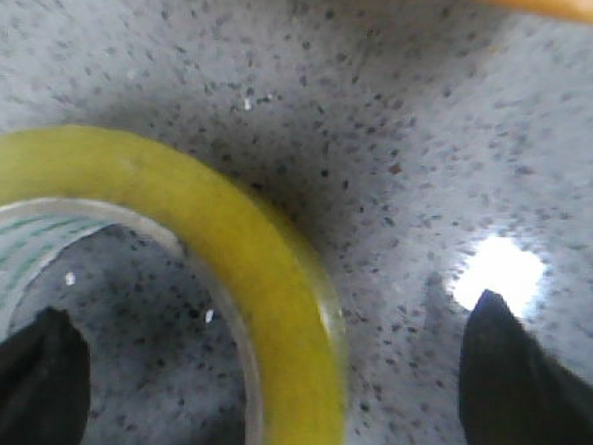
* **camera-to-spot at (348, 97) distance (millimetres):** 172
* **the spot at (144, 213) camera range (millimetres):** 128
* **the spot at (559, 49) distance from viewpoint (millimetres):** 167
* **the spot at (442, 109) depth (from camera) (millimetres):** 169
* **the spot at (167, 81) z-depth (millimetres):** 178
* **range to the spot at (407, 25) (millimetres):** 172
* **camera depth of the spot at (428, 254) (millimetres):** 167
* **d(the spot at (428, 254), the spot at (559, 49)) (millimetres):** 62
